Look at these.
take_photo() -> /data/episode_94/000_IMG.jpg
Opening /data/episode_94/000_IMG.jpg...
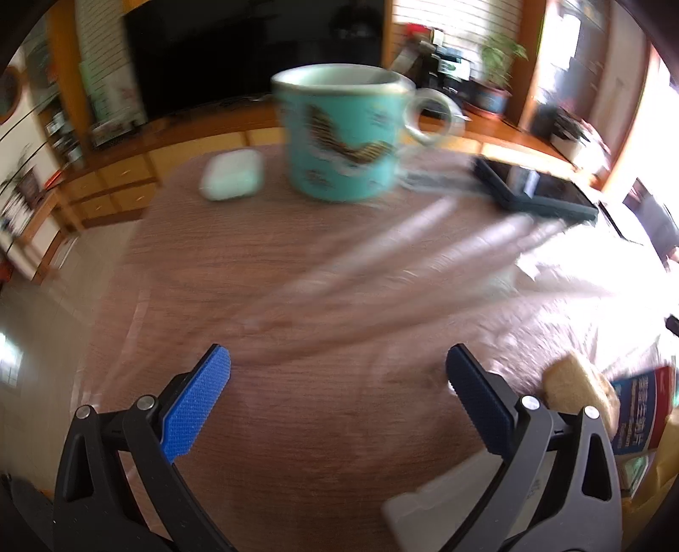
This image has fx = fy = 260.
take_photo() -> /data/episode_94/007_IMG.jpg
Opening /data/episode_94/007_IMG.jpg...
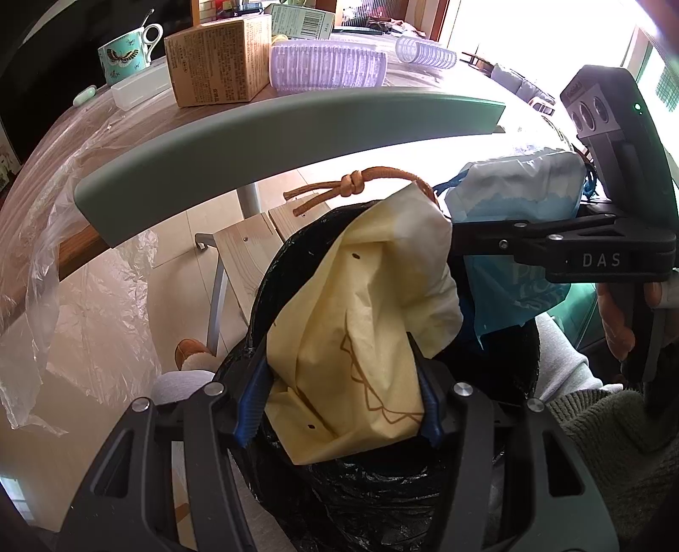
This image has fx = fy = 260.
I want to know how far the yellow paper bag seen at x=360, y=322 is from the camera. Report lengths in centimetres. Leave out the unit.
8.0
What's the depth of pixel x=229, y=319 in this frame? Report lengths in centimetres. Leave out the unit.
81.3
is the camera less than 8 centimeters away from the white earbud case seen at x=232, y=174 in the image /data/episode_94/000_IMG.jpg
Nope
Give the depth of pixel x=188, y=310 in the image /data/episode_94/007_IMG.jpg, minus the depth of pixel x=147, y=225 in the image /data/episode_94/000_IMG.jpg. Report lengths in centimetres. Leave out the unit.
65.9
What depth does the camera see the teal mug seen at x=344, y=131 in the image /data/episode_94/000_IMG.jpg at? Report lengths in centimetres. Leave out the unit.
11.5
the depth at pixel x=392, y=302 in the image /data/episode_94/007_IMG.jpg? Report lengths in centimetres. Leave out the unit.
9.2
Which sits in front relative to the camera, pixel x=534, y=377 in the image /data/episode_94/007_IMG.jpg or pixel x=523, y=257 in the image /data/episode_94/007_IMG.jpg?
pixel x=523, y=257 in the image /data/episode_94/007_IMG.jpg
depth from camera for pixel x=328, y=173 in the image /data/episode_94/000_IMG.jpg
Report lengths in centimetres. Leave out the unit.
13.8
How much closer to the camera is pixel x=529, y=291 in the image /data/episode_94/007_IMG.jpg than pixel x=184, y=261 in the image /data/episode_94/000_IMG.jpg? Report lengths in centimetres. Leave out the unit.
2.7
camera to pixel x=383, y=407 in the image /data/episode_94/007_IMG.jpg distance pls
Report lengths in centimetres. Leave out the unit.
7.1
